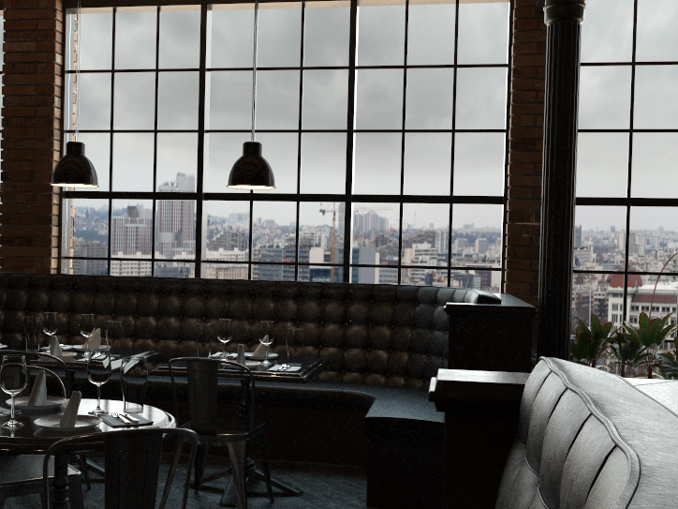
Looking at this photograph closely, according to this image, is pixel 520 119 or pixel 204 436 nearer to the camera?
pixel 204 436

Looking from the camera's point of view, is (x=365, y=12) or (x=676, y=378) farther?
(x=365, y=12)

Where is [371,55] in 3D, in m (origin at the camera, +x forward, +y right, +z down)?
(6.69, 0.25, -1.58)

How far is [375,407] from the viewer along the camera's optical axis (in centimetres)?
489

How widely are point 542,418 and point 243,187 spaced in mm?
3980

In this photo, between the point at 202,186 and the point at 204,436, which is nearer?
the point at 204,436

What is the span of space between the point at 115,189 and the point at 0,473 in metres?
3.95

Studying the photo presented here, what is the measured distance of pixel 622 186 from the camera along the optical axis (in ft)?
21.1

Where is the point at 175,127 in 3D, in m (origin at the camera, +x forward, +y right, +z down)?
(6.90, -1.36, -1.05)

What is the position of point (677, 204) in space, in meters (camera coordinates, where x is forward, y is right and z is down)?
(6.36, 2.53, -0.37)

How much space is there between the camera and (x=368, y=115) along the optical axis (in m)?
6.69

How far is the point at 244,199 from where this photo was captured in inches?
267

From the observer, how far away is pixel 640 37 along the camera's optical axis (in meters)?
6.42

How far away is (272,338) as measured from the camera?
189 inches

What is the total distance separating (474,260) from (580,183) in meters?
0.99

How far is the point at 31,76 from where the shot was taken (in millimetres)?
6851

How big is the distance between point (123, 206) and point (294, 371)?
3106 millimetres

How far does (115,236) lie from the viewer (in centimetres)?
695

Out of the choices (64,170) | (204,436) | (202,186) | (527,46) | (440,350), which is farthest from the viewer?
(202,186)

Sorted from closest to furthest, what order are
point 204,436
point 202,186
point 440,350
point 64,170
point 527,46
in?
1. point 204,436
2. point 64,170
3. point 440,350
4. point 527,46
5. point 202,186

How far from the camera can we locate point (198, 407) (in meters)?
4.19

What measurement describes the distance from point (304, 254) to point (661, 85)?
300 centimetres

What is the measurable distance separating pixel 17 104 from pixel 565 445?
22.2ft
